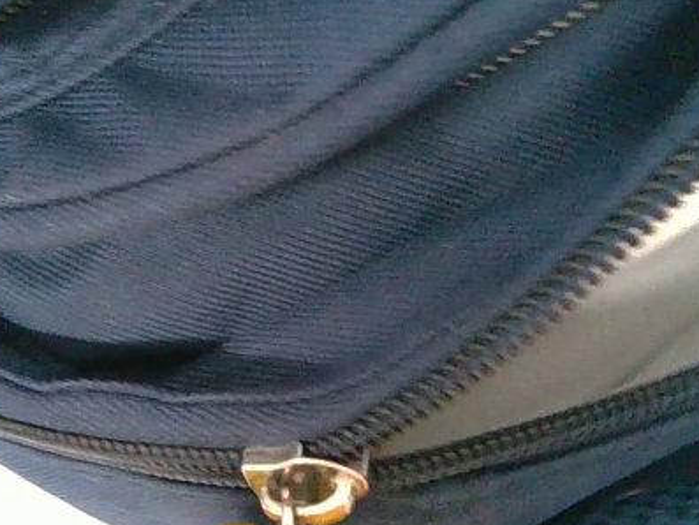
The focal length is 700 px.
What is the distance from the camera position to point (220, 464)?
0.086 metres

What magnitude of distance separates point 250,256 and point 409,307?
20 mm

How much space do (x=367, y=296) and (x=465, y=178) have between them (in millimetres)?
18

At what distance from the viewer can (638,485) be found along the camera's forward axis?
0.108 meters

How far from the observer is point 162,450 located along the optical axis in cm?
8.7

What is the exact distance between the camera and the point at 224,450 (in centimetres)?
8.6

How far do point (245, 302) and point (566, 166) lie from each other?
41 millimetres

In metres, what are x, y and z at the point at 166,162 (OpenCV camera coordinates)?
(-0.021, -0.011, 0.080)

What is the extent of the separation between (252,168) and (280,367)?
2.6 centimetres

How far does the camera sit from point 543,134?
3.18 inches

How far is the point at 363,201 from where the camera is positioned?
0.265 ft

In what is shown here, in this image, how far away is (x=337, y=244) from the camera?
83 mm

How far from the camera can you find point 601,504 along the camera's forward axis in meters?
0.109

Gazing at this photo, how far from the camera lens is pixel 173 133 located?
7.9cm

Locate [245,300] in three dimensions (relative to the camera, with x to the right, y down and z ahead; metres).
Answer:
(-0.013, 0.005, 0.086)

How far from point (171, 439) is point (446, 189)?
0.046m

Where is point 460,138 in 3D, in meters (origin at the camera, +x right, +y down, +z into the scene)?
(0.012, -0.014, 0.080)

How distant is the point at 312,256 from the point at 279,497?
0.029 metres
